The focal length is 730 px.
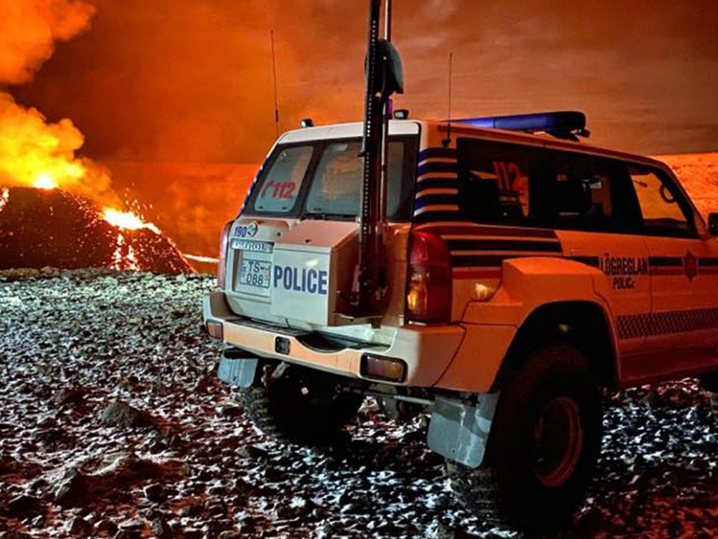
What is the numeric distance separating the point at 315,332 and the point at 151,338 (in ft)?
19.0

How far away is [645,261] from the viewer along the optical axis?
489 cm

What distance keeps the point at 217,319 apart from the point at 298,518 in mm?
1325

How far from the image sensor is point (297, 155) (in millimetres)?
4761

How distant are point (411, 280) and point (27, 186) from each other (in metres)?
22.9

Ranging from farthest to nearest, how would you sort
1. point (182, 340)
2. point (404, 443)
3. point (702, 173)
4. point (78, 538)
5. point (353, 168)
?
point (702, 173) → point (182, 340) → point (404, 443) → point (353, 168) → point (78, 538)

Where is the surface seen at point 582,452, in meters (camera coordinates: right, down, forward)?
(1.26, 1.03, 4.28)

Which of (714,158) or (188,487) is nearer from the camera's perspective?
(188,487)

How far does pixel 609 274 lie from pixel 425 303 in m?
1.51

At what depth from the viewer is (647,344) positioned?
4.92 m

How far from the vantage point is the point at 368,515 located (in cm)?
423

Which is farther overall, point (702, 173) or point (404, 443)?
point (702, 173)

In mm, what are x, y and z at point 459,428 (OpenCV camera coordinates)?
(508, 806, 3802)

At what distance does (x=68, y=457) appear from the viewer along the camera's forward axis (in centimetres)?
494

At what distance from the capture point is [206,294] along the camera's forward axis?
465cm

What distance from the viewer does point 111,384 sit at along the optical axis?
23.1 feet

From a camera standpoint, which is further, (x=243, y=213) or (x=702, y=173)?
(x=702, y=173)

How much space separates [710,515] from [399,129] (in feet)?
9.33

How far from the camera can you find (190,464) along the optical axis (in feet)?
16.0

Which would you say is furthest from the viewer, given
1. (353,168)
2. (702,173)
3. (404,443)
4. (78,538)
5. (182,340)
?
(702,173)

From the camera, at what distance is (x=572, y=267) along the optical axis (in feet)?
13.8

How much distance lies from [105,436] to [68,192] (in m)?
20.1

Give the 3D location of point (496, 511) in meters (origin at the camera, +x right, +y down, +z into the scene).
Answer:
(0.70, 1.25, 3.89)
